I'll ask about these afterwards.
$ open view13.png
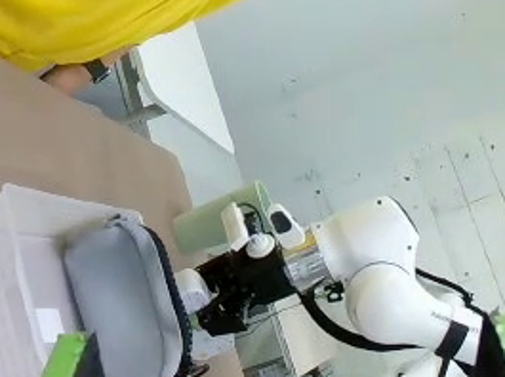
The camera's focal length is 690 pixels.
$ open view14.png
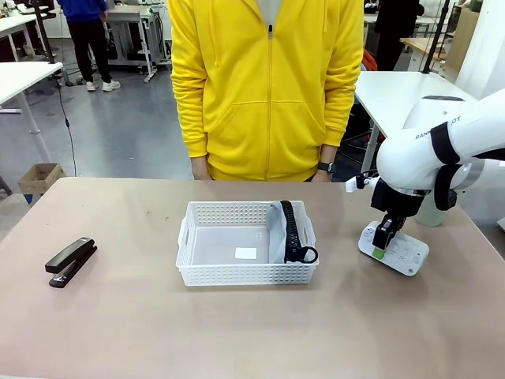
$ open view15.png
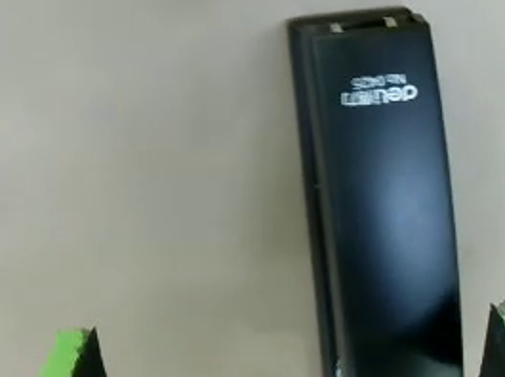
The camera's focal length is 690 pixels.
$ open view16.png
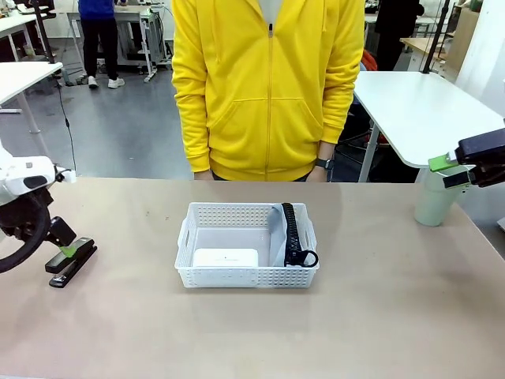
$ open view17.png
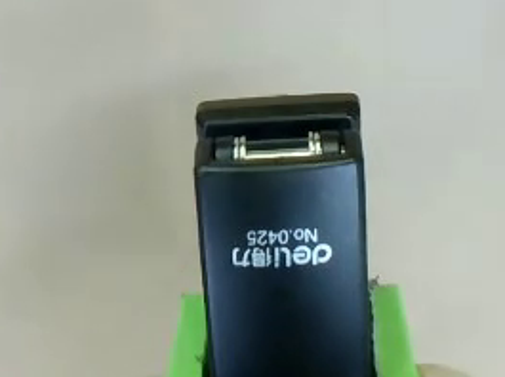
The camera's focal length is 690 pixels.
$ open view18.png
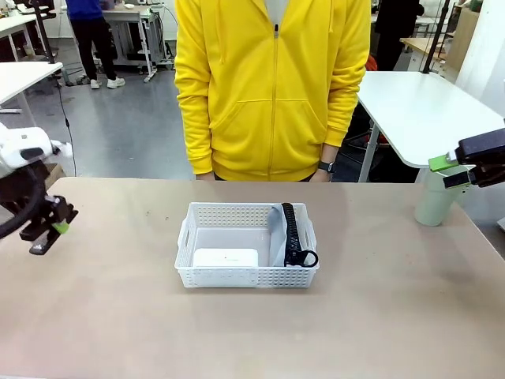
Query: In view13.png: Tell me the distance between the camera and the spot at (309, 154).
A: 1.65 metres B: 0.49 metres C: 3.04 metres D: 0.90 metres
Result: C
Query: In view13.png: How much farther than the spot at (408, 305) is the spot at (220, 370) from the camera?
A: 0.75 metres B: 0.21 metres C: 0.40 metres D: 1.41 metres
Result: B
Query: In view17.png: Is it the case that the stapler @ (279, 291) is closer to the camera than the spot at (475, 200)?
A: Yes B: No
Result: A
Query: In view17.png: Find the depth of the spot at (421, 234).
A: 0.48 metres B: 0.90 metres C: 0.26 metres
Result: C
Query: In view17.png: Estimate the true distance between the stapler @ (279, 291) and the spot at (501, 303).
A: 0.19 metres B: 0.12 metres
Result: A
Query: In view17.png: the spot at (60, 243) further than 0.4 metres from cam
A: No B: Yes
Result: A
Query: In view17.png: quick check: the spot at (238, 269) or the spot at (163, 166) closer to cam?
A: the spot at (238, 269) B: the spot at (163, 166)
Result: A
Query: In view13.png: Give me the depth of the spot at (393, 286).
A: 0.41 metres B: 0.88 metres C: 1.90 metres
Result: B
